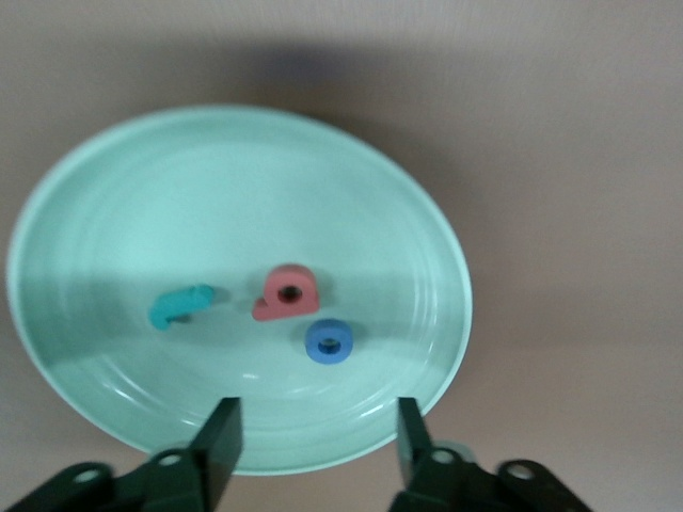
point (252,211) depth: 178 millimeters
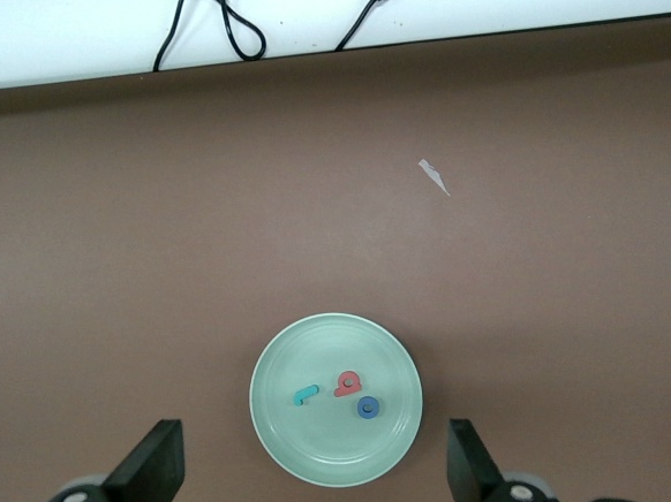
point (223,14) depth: 565 millimeters
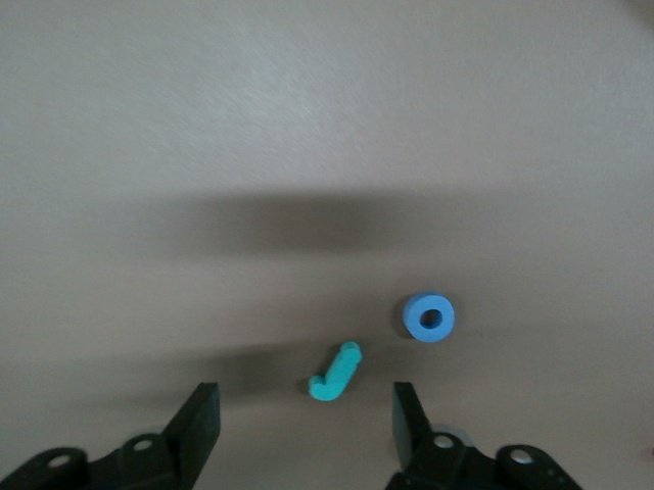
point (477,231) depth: 197 millimeters
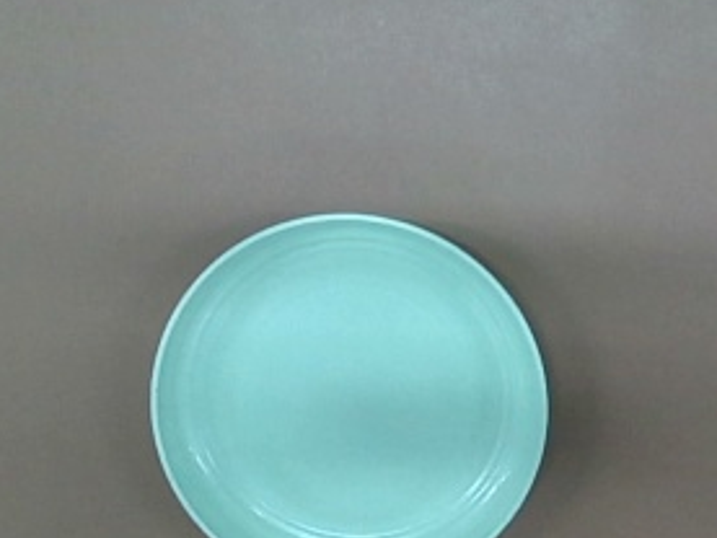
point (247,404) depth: 530 millimeters
